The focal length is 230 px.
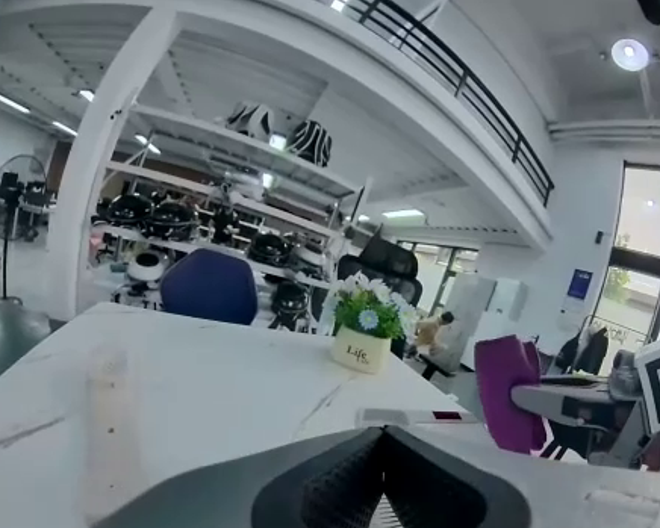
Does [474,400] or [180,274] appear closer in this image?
[180,274]

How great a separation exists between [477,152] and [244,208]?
7.553 ft

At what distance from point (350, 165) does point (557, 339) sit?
4.217 meters

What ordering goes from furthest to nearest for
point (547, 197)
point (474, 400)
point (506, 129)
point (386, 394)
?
1. point (547, 197)
2. point (506, 129)
3. point (474, 400)
4. point (386, 394)

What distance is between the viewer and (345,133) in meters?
2.897

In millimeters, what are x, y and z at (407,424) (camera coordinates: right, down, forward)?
(70, 153, 175)

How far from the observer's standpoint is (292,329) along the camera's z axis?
1908 mm

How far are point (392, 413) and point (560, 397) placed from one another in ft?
0.540

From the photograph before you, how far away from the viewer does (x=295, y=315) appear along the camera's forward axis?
1.919 m

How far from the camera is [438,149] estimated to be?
6.741 feet

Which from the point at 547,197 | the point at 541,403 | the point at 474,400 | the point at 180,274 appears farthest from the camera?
the point at 547,197

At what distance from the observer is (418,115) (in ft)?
5.996

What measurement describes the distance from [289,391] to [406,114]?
7.289 ft

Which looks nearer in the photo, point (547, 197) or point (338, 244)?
point (338, 244)

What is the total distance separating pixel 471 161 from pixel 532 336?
269.5cm

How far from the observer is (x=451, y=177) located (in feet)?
9.202

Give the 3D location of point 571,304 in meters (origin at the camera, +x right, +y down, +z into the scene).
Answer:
(3.375, 0.415, 2.106)

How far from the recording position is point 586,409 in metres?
0.089

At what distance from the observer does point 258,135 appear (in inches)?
66.71

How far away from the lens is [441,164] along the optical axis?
8.802 feet

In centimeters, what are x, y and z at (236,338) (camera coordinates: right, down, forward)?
(-19.2, 14.2, 44.5)

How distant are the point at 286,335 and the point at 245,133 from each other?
1.705 meters

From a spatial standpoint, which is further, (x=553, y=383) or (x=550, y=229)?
(x=550, y=229)
